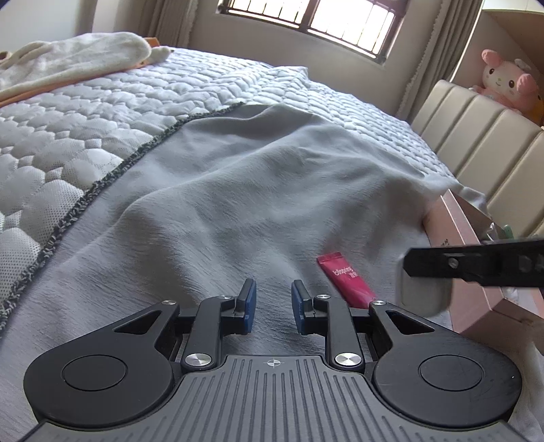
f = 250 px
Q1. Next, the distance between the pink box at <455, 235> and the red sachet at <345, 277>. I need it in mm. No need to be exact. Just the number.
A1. 176

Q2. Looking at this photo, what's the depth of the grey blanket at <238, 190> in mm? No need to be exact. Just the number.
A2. 230

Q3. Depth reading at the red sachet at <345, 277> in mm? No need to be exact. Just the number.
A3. 203

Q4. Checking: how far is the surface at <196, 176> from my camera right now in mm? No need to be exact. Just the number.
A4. 255

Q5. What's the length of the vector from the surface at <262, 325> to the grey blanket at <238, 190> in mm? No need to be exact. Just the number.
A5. 123

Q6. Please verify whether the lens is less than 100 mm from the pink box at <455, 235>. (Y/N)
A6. N

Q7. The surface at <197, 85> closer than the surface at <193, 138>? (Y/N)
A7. N

